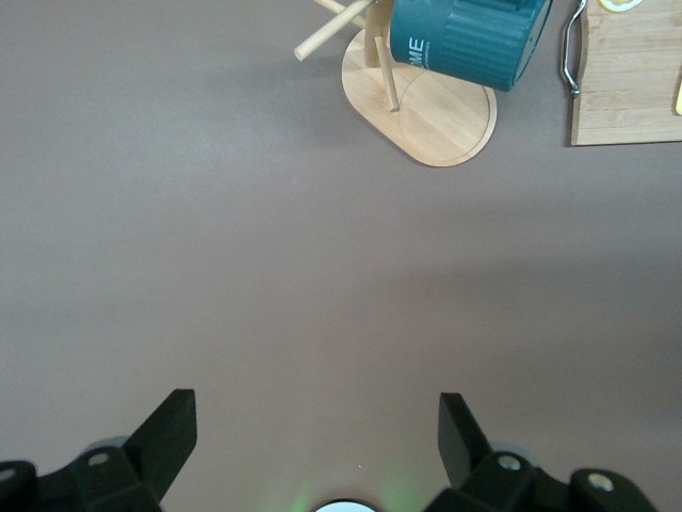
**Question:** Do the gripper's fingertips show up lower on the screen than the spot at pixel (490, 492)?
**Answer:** No

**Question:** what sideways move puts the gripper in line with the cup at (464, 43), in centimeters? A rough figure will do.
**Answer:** Right by 9 cm

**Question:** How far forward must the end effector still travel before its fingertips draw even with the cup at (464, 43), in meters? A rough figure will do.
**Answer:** 0.14 m

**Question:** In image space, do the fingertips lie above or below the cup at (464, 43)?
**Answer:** Below

